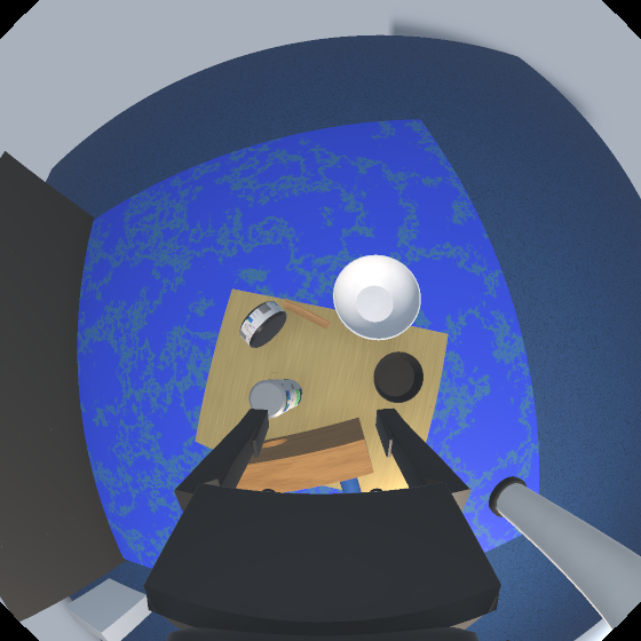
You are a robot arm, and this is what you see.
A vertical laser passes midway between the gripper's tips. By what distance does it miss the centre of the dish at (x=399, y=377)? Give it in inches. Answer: 4.1
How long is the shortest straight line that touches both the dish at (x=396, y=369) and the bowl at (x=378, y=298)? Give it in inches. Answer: 1.0
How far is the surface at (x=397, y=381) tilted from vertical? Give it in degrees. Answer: 90
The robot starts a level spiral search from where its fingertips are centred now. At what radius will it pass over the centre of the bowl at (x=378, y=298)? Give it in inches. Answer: 6.8
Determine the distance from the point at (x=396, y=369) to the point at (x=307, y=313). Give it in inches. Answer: 7.4
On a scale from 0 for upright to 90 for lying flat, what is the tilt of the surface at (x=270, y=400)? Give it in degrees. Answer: 90
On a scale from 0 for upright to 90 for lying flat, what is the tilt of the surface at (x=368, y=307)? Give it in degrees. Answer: 90
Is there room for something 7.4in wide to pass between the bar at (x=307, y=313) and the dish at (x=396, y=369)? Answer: nope
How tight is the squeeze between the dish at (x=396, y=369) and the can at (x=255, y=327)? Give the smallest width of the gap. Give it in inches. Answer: 6.9
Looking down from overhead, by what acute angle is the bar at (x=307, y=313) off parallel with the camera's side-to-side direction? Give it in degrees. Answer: 29
